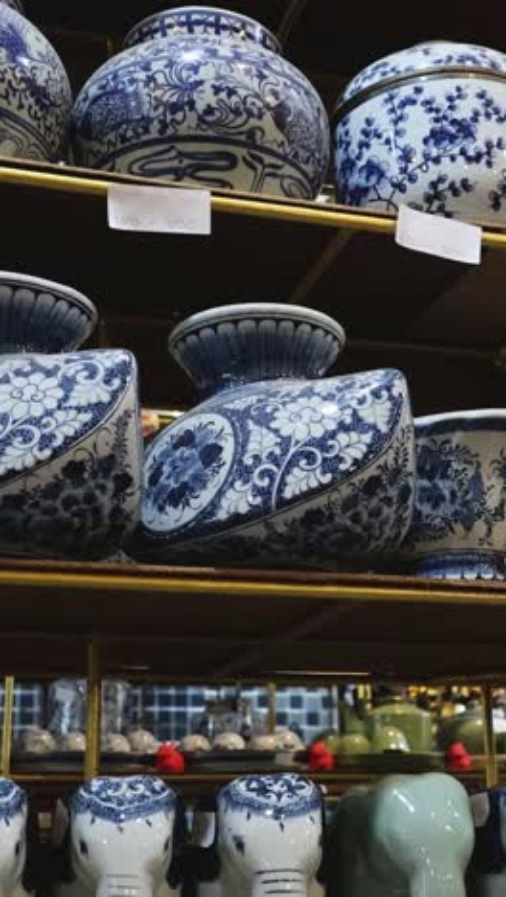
A string stretched from point (x=236, y=459) to point (x=206, y=121) would measure 1 foot.
The vector from point (x=58, y=115) to point (x=413, y=146) has a length of 1 foot.
The white price tag @ (x=160, y=209) sits 5 feet from the camera.
